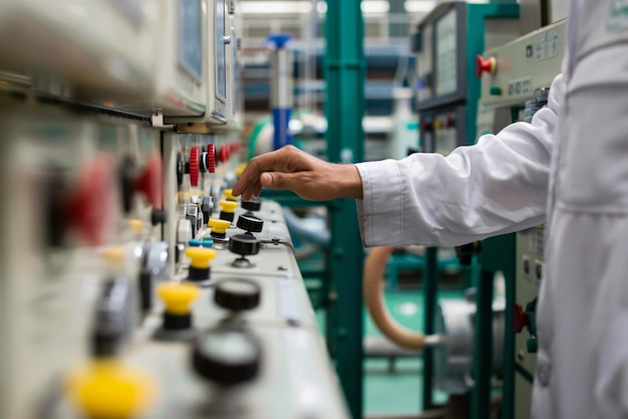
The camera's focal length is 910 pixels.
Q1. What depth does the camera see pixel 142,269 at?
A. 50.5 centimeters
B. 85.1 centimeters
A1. A

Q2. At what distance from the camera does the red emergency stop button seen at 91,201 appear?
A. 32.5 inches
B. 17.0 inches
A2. B

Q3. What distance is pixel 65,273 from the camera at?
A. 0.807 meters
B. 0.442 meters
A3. B

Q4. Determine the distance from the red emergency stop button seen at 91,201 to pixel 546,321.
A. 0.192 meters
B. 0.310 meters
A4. B

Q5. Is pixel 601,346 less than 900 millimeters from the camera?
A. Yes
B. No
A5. A

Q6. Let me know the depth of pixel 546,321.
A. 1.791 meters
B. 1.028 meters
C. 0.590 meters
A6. C

